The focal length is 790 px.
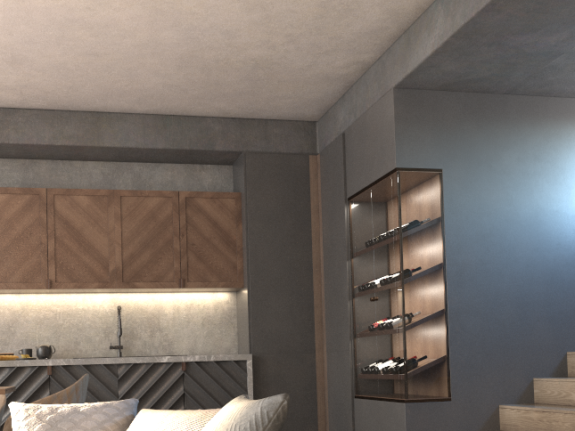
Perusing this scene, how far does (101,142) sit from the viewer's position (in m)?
6.82

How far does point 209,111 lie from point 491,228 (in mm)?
2675

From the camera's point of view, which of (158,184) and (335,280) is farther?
(158,184)

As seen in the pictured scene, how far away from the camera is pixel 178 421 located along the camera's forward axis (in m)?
2.82

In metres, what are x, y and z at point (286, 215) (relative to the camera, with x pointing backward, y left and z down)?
(-7.11, 0.01, 0.00)

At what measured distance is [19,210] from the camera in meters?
6.66

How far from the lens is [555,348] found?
5665mm

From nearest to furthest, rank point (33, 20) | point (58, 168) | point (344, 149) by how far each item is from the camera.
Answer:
1. point (33, 20)
2. point (344, 149)
3. point (58, 168)

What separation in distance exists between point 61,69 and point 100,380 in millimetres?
2448

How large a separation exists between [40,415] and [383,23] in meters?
3.53

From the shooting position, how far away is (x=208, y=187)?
24.6ft

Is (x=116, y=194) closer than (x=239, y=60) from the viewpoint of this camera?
No

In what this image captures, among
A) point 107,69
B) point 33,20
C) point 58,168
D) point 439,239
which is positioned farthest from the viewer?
point 58,168

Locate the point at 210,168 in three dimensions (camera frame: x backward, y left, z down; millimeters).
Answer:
(-7535, 723, -432)

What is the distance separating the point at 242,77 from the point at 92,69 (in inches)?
44.4

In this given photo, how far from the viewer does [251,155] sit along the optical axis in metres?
7.13

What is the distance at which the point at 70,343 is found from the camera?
688 cm

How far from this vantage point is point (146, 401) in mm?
6415

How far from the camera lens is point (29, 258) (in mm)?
6606

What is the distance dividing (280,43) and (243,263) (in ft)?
7.09

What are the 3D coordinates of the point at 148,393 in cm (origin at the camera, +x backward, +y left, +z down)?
(-643, 116, 148)

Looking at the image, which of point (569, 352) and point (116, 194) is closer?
point (569, 352)

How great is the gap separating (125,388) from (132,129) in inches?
87.5
